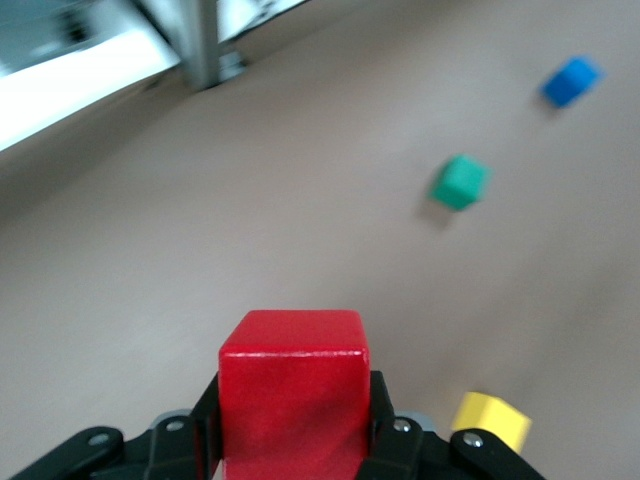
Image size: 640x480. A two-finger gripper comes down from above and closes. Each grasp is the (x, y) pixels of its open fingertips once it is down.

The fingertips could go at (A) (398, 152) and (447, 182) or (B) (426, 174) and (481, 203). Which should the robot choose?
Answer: B

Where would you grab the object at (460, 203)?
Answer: [[426, 176], [481, 200]]

